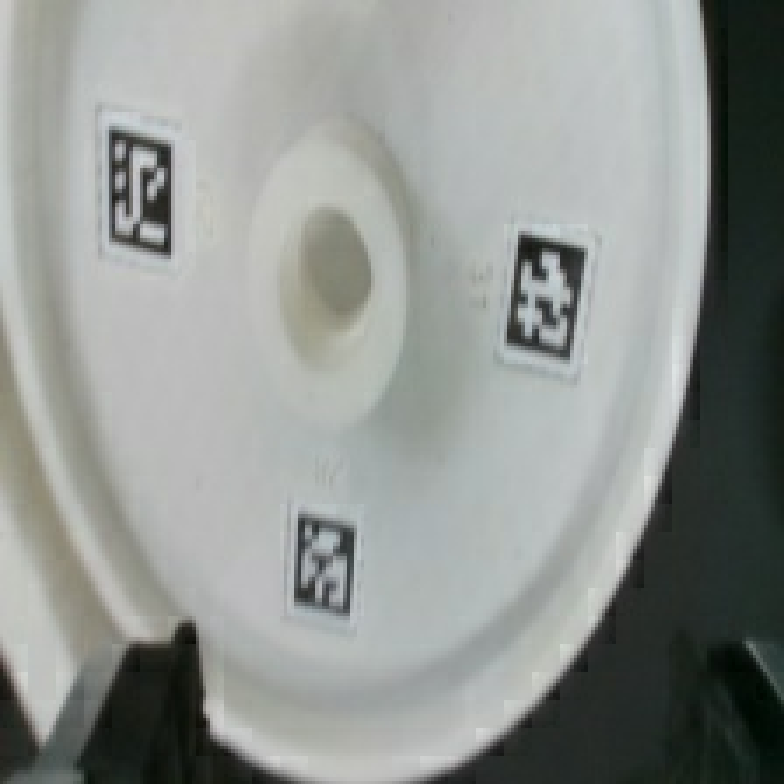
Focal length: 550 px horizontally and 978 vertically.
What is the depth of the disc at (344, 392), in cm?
17.1
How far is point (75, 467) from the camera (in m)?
0.182
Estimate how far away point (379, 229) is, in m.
0.154
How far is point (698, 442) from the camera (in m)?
0.180
